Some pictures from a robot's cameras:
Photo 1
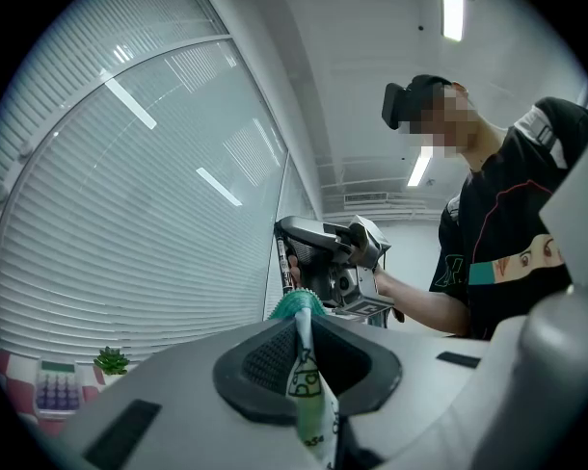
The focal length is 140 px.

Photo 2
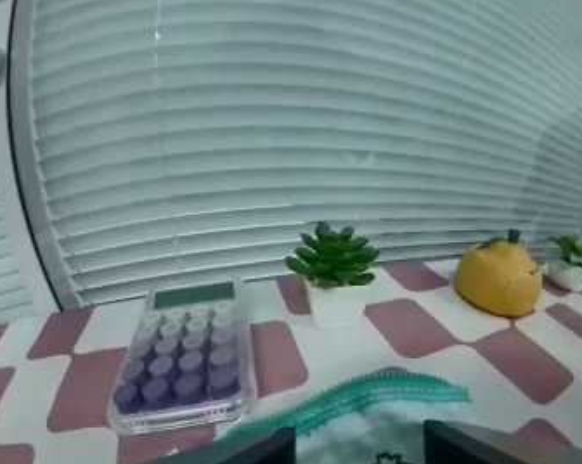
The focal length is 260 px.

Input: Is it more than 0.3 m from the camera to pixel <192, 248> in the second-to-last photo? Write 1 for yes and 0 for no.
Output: 1
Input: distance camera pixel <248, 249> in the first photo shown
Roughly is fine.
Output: About 0.8 m.
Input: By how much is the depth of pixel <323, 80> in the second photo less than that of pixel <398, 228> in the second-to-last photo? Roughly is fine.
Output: 2.5 m.
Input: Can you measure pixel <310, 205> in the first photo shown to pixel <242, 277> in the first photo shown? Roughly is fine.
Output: About 1.6 m.
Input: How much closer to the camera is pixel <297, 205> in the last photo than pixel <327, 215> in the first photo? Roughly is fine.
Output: 2.7 m.
